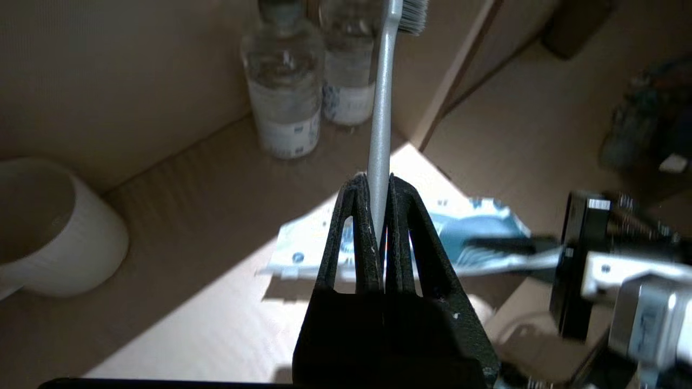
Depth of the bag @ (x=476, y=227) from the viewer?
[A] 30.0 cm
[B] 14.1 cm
A

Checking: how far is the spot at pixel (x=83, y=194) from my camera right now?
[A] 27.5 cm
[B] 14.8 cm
A

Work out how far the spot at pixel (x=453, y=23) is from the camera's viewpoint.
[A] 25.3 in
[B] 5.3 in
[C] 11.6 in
C

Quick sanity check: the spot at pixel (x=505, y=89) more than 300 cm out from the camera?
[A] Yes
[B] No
B

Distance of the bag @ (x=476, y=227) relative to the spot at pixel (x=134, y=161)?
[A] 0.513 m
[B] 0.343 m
B

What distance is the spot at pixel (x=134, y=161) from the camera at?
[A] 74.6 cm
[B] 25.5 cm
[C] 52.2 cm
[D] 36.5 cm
D

